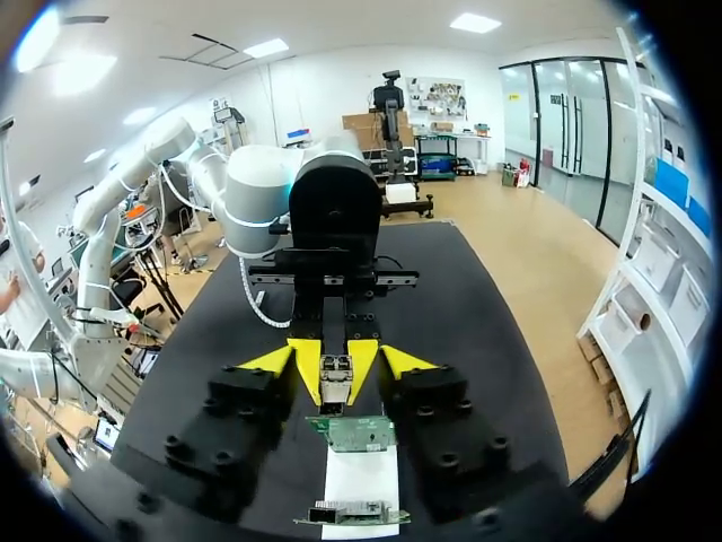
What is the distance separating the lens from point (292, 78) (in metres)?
2.916

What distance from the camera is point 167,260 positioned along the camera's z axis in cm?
244.5

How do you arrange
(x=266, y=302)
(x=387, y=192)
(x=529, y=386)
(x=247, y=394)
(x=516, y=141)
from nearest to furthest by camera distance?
1. (x=247, y=394)
2. (x=529, y=386)
3. (x=266, y=302)
4. (x=387, y=192)
5. (x=516, y=141)

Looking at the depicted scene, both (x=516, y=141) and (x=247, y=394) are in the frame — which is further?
(x=516, y=141)

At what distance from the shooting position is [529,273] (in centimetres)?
140.0

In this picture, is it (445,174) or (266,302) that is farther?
(445,174)

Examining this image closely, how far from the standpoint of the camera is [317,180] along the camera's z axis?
159 millimetres

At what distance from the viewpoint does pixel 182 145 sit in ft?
1.370

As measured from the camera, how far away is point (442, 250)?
0.526 metres

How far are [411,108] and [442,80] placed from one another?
837 mm

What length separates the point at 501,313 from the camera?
13.52 inches

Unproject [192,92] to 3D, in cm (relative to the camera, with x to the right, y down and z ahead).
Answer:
(-290.9, -324.1, 289.4)

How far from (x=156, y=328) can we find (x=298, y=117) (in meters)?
3.526

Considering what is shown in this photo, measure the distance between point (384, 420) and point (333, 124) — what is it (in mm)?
3997

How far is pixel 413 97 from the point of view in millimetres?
3105

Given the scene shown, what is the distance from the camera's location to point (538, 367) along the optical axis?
2.725 feet

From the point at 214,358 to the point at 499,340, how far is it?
474 mm

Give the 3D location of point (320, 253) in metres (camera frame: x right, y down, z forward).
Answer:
(-0.020, -0.008, 0.185)

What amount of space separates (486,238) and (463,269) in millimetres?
1752

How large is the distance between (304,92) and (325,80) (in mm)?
392

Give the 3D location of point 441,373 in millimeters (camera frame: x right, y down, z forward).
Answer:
(37, 42, 79)

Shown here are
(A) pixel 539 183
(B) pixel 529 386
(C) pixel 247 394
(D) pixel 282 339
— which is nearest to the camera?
(C) pixel 247 394

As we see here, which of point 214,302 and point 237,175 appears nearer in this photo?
point 237,175
